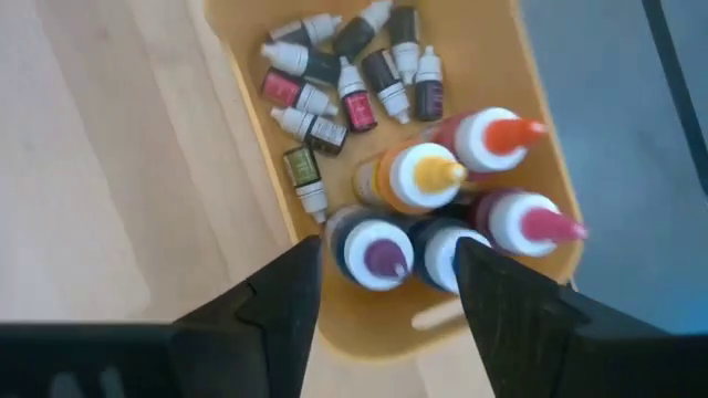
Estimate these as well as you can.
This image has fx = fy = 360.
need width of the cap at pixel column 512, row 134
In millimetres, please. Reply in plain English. The breadth of the cap at pixel column 512, row 134 is about 12 millimetres.
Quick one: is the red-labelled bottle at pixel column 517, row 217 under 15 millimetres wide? no
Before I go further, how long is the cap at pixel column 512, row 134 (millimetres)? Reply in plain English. End to end, the cap at pixel column 512, row 134 spans about 24 millimetres.
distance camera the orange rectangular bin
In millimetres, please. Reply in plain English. The range from the camera to the orange rectangular bin is 204 millimetres.
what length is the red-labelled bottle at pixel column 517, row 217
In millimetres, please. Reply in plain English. The estimate for the length of the red-labelled bottle at pixel column 517, row 217 is 52 millimetres.
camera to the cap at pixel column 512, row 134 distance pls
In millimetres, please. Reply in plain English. Relative to the camera, the cap at pixel column 512, row 134 sits at a depth of 143 millimetres.
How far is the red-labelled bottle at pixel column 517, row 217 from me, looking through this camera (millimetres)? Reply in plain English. The distance between the lens and the red-labelled bottle at pixel column 517, row 217 is 156 millimetres.
